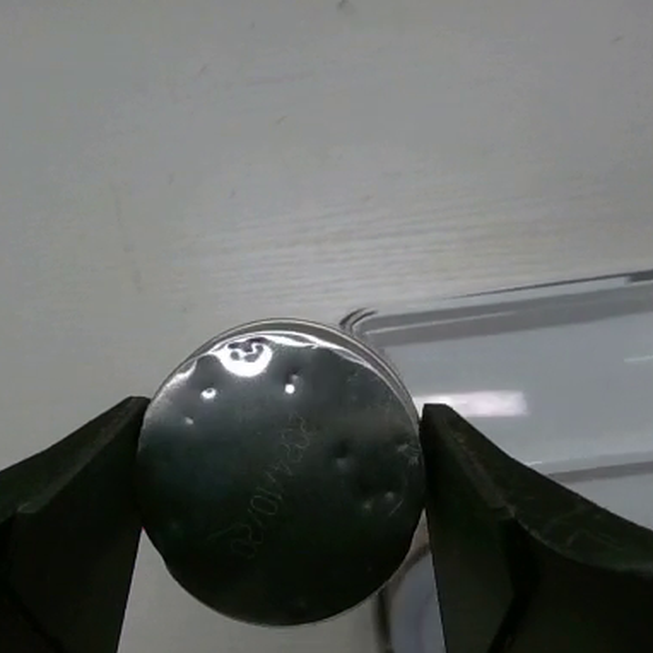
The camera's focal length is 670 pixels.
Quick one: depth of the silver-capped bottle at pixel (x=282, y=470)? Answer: I'd estimate 4.8 inches.
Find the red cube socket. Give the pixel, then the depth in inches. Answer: I don't see any red cube socket in this image.
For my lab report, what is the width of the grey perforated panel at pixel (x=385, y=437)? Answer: I can't answer that: there isn't a grey perforated panel in the photo.
